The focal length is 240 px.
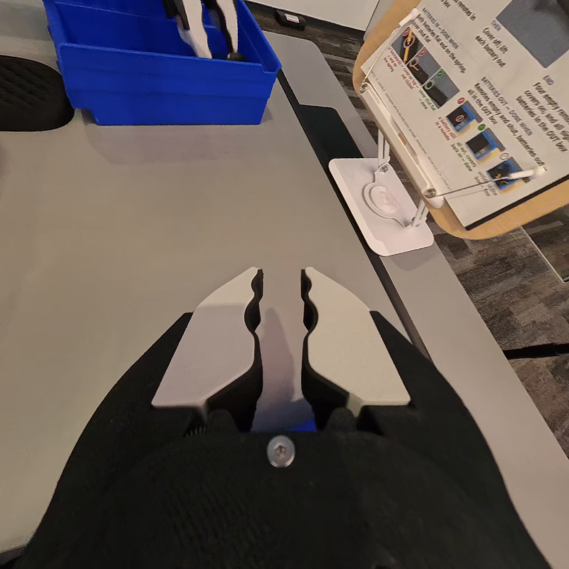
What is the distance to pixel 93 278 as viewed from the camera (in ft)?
0.896

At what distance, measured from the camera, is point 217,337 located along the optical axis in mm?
83

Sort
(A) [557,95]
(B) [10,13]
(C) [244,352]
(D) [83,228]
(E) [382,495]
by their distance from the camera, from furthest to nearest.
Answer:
(B) [10,13], (D) [83,228], (A) [557,95], (C) [244,352], (E) [382,495]

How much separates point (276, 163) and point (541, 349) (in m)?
0.856

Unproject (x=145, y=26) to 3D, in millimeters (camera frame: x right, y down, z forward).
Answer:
(-239, -444, 410)

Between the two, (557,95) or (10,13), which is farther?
(10,13)

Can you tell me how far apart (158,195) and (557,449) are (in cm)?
71.3

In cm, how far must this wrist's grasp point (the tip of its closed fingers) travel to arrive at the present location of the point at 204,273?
19.9

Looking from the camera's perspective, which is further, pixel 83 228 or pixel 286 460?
pixel 83 228

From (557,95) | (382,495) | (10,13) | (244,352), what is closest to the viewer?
(382,495)

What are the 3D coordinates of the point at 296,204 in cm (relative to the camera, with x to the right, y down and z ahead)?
(2.1, -13.7, 40.9)

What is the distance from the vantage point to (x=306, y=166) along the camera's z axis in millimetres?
456

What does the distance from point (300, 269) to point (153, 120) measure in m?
0.327

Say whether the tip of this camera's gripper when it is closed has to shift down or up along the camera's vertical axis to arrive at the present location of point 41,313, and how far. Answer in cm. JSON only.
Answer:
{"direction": "down", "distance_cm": 3.7}

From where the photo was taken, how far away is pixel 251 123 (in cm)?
44.8

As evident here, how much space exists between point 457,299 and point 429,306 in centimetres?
7.3

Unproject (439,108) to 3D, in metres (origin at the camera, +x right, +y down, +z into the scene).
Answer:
(0.189, -0.214, 0.291)

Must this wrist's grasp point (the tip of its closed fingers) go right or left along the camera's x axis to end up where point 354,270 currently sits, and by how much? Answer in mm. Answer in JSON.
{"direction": "right", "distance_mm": 117}

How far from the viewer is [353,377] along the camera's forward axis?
70 mm

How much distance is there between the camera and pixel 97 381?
0.238 meters

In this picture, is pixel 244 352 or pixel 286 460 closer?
pixel 286 460

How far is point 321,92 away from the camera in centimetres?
57.4

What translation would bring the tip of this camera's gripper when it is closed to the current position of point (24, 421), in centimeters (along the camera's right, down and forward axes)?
(-23.0, 12.8, 6.7)

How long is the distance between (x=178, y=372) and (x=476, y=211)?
1.106 ft

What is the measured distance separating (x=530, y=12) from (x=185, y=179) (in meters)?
0.425

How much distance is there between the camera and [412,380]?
0.226ft

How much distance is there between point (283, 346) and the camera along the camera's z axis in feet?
1.011
